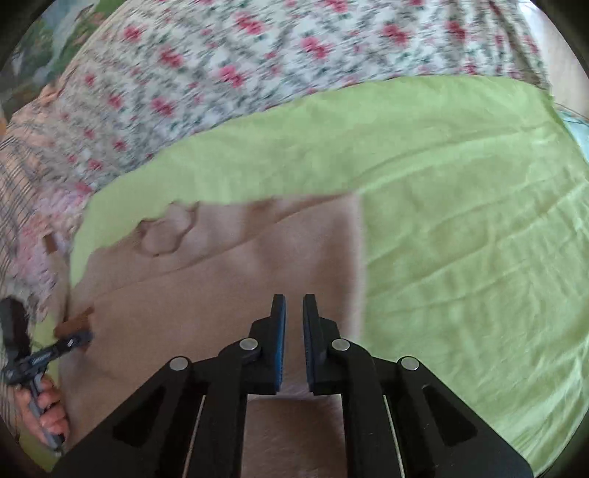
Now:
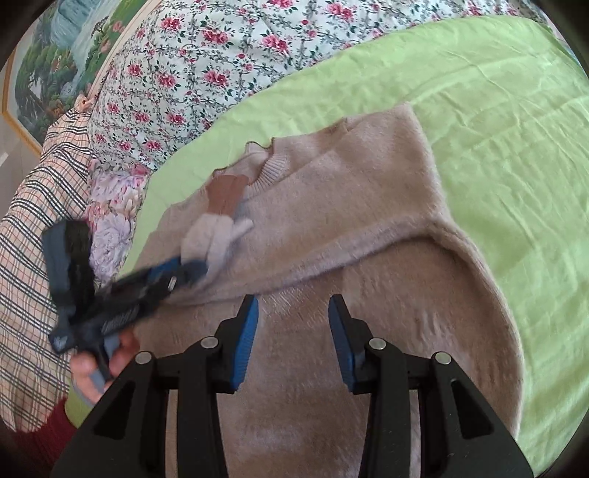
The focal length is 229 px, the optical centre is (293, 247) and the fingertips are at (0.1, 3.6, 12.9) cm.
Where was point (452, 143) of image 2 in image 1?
[398, 265]
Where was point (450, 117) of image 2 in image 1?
[407, 220]
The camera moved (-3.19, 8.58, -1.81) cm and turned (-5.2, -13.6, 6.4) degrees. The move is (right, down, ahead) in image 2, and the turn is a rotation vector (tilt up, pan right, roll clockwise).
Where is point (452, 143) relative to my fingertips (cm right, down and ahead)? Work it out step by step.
Same point in image 1: (398, 265)
Lens distortion: too large to triangulate
Estimated depth ≈ 15.5 cm
Right of the camera ≈ 14.6 cm
Down from the camera ≈ -9.6 cm
From the fingertips = (right, down, depth) - fingertips = (14.6, -9.6, 15.5) - (0.1, 3.6, 12.9) = (14.5, -13.2, 2.6) cm
Between the fingers? no
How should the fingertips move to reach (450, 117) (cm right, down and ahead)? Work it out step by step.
Same point in image 1: (407, 220)
Lens distortion: too large to triangulate
Estimated depth ≈ 16.5 cm
Right of the camera ≈ 16.4 cm
Down from the camera ≈ -13.6 cm
From the fingertips = (right, down, depth) - fingertips = (16.4, -13.6, 16.5) - (0.1, 3.6, 12.9) = (16.3, -17.2, 3.6) cm
Between the fingers? no
